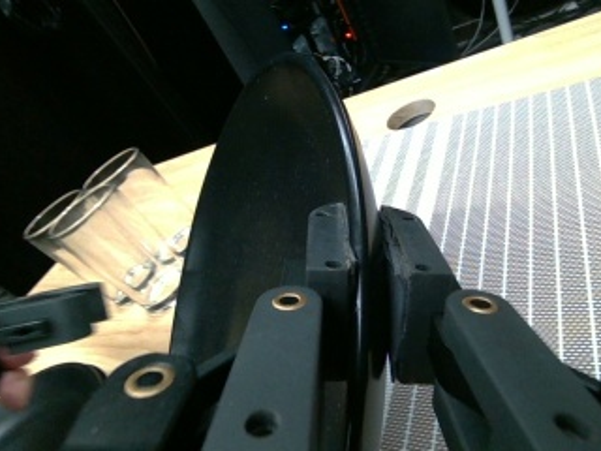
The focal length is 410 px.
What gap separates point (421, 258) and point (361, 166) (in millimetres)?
28

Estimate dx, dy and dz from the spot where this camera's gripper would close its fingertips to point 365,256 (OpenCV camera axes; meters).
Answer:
(-0.003, 0.000, -0.026)

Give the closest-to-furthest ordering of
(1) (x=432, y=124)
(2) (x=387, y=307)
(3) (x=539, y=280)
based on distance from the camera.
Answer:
(2) (x=387, y=307), (3) (x=539, y=280), (1) (x=432, y=124)

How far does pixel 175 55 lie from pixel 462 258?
1.46 metres

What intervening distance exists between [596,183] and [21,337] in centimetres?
32.1

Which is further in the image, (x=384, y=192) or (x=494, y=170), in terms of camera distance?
(x=384, y=192)

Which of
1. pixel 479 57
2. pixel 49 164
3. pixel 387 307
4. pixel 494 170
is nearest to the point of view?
pixel 387 307

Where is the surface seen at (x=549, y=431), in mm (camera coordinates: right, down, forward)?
(28, 23, 44)

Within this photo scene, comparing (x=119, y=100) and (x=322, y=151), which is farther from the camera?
(x=119, y=100)

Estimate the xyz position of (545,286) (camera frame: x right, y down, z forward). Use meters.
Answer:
(0.124, 0.031, 0.198)

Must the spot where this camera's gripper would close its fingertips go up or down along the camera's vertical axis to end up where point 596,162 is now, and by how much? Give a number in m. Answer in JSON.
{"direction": "up", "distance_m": 0.045}

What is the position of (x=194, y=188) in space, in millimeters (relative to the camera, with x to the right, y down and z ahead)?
(-140, -49, 555)

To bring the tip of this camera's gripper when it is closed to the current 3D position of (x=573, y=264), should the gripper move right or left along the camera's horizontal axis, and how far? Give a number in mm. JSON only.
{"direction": "right", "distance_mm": 122}

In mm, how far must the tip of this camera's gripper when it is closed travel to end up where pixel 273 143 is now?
114

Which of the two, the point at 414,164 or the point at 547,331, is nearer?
the point at 547,331

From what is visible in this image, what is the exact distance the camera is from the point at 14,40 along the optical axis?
1.26 m

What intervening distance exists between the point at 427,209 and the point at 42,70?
143.5 centimetres

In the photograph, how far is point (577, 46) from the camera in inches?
12.79

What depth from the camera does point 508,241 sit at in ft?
0.75

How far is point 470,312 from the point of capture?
67 millimetres

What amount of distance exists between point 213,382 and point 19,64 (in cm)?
153.7

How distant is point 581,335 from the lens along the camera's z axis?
173 mm

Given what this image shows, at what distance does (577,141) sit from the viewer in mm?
252

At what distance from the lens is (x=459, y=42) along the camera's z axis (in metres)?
1.75

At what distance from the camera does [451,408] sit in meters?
0.07

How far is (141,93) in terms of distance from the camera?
58.65 inches

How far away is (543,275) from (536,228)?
34mm
